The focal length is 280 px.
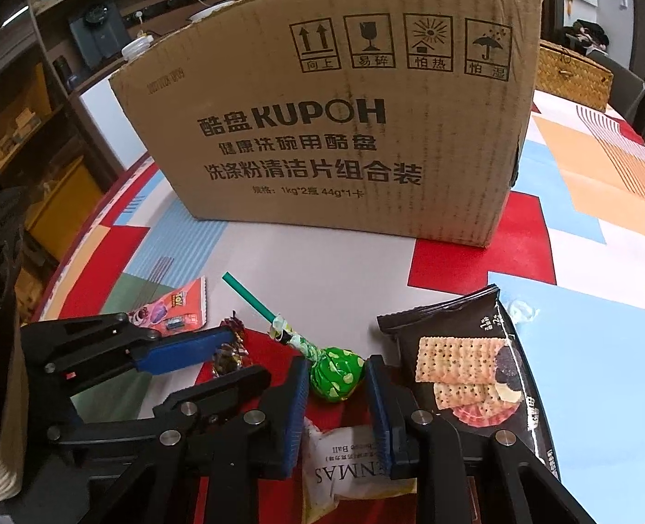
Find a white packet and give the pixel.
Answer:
(346, 468)

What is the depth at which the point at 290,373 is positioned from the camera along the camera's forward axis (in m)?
0.102

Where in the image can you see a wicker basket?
[572,76]

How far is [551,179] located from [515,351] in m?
0.188

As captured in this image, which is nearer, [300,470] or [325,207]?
[300,470]

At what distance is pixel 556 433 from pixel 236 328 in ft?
0.595

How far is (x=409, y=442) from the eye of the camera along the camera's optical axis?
6.6cm

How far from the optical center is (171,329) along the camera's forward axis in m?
0.161

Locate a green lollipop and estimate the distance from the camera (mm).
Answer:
(335, 378), 110 mm

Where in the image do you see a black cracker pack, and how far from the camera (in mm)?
(471, 375), 94 mm

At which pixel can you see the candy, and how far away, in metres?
(229,364), 0.132 metres

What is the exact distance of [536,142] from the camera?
0.708ft

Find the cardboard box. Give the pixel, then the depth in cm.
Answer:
[356,131], 11.8 cm

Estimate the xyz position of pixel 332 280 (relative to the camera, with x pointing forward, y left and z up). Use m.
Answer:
(0.167, -0.006, -0.011)

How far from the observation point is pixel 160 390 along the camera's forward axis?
0.146m

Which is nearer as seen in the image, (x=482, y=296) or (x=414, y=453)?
(x=414, y=453)

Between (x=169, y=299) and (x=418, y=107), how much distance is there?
18.3 centimetres

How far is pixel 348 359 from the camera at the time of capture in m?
0.115

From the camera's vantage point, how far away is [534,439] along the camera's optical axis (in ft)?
0.226

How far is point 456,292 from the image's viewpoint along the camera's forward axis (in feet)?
0.475

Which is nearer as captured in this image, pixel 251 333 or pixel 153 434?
pixel 153 434

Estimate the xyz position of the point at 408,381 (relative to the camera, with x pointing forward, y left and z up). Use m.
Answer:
(0.105, -0.035, -0.048)

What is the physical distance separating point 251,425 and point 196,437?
1.9 cm
